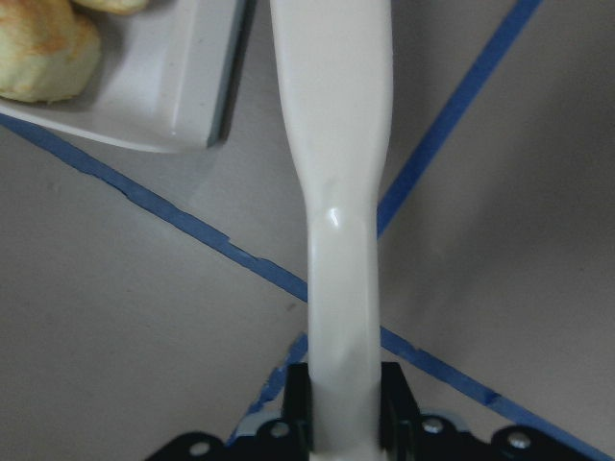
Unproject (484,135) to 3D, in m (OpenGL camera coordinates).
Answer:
(0.086, 0.047, -0.219)

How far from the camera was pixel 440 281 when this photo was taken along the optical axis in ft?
0.784

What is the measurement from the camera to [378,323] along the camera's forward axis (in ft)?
0.470

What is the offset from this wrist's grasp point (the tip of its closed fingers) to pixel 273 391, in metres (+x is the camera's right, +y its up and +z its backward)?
(-0.033, -0.036, -0.101)

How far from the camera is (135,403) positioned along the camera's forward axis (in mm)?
269

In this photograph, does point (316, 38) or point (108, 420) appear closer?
point (316, 38)

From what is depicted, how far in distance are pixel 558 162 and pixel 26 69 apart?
9.86 inches

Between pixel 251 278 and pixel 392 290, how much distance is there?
0.253ft

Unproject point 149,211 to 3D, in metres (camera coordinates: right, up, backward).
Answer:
(-0.086, 0.010, -0.239)

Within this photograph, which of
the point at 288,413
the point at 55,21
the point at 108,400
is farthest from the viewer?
the point at 108,400

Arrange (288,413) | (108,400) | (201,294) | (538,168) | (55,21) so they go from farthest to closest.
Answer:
(108,400)
(201,294)
(538,168)
(55,21)
(288,413)

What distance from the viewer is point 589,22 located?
0.204 m

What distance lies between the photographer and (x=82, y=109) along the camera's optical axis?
0.228m

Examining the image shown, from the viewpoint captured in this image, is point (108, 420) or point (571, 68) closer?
point (571, 68)

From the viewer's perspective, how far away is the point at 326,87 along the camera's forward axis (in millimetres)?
141

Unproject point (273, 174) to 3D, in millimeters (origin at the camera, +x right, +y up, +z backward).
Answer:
(-19, 29, -230)

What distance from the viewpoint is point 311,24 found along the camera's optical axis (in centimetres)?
13.8

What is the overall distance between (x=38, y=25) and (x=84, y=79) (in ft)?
0.111

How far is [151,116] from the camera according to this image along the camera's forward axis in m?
0.227

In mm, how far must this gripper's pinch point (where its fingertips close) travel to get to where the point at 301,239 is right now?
95

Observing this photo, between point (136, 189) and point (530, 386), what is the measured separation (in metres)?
0.242

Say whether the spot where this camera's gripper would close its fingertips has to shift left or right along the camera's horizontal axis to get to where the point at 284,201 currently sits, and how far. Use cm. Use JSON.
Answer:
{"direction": "left", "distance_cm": 2.5}

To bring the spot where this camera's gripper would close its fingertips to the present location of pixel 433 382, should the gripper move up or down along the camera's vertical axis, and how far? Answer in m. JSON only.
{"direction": "down", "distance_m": 0.029}

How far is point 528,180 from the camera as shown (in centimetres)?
22.3

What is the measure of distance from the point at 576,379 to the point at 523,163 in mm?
127

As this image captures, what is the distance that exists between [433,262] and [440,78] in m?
0.093

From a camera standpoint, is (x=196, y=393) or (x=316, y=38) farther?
(x=196, y=393)
